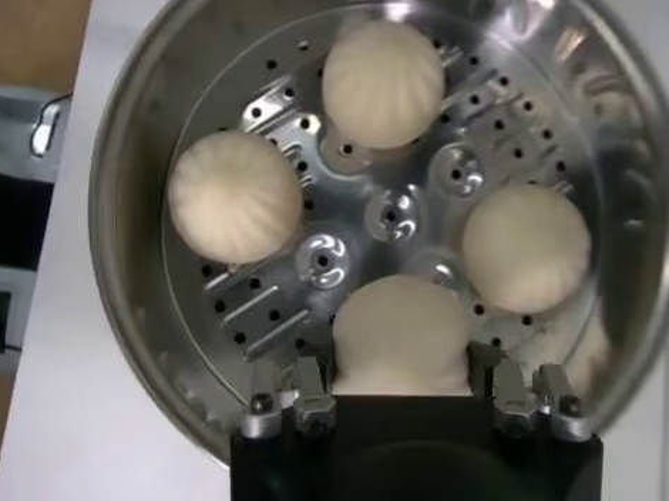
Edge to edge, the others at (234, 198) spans 7.3 centimetres.
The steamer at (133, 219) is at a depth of 24.7 centimetres.
